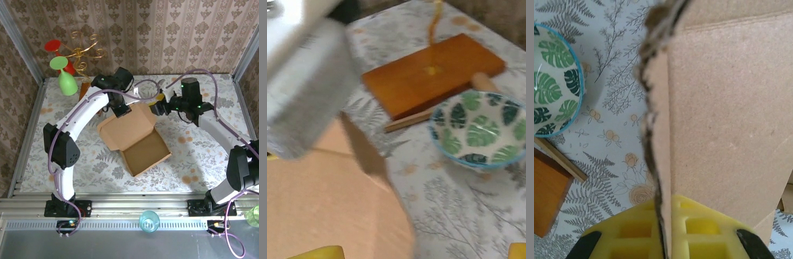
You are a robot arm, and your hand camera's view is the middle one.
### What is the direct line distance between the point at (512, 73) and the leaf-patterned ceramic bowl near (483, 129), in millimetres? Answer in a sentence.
Taking depth into account, the point at (512, 73) and the leaf-patterned ceramic bowl near (483, 129) are 151 mm apart.

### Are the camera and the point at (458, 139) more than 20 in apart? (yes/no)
No

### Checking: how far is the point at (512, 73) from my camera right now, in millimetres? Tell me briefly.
The point at (512, 73) sits 494 mm from the camera.

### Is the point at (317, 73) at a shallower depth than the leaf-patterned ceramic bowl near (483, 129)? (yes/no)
Yes

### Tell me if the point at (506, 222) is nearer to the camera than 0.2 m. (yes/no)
No

